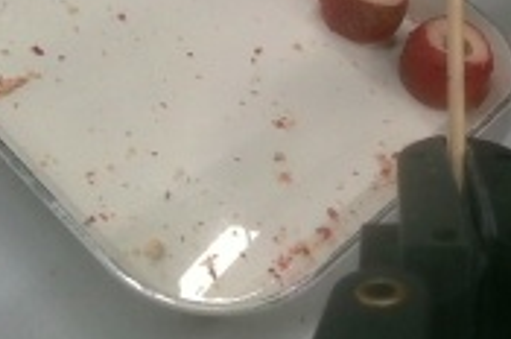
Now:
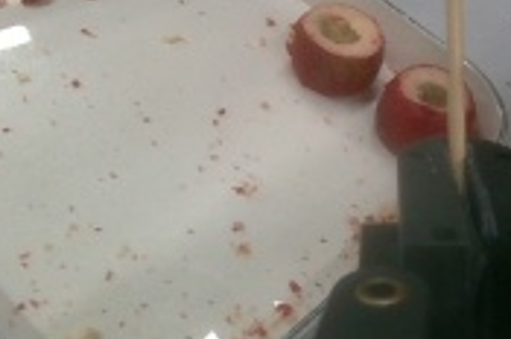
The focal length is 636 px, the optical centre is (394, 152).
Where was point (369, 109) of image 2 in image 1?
[393, 56]
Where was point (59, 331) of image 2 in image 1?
[128, 242]
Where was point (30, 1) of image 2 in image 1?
out of view
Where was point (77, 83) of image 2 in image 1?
[122, 16]
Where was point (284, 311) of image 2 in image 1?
[324, 234]
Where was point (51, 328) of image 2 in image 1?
[120, 239]
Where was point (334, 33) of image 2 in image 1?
out of view
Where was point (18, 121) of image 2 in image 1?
[72, 49]
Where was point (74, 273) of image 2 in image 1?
[136, 191]
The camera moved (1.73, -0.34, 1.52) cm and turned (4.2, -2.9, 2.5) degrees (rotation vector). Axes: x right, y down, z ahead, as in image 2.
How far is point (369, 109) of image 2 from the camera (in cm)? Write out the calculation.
Same point in image 1: (393, 56)
Lens distortion: small
Corrected for the turn = (393, 56) rotated by (-4.2, 2.9, -2.5) degrees = (422, 103)
Parallax in x = 422 - 369 = 53 px
Pixels from centre = 422 - 394 = 28 px
Depth = (focal length * move right - pixels from centre * move ahead) / parallax = (636 * 1.73 - 28 * 1.52) / 53 = (1100.28 - 42.56) / 53 = 1057.72 / 53 = 20.0 cm
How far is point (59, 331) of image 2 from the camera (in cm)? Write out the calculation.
Same point in image 1: (128, 242)
Lens distortion: small
Corrected for the turn = (128, 242) rotated by (-4.2, 2.9, -2.5) degrees = (167, 299)
Parallax in x = 167 - 59 = 108 px
Pixels from centre = 167 - 394 = -227 px
Depth = (focal length * move right - pixels from centre * move ahead) / parallax = (636 * 1.73 - (-227) * 1.52) / 108 = (1100.28 - (-345.04)) / 108 = 1445.32 / 108 = 13.4 cm
